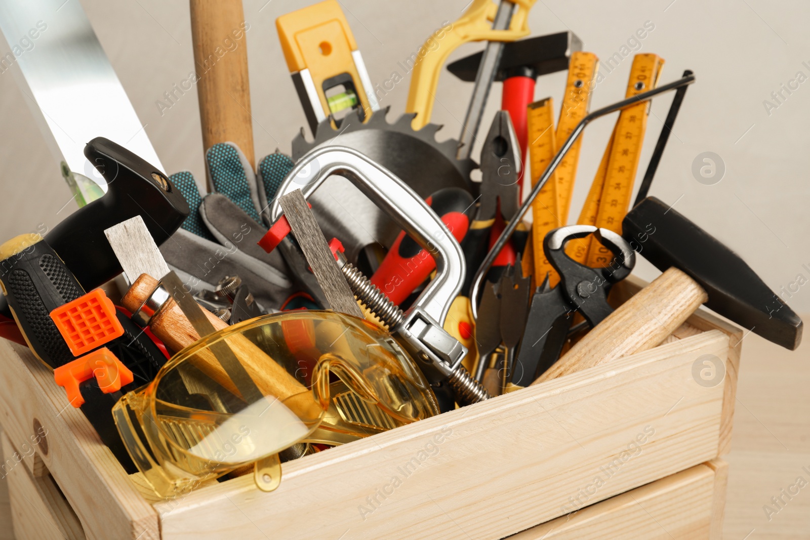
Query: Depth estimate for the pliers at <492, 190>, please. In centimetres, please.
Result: 65.6 centimetres
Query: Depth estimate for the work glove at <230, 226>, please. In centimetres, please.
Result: 62.2 centimetres
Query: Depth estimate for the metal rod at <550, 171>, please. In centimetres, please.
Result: 62.7 centimetres
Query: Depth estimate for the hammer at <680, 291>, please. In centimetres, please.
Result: 54.6 centimetres
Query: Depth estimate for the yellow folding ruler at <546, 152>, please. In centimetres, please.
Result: 65.7 centimetres
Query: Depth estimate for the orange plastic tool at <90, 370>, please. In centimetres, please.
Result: 43.7 centimetres
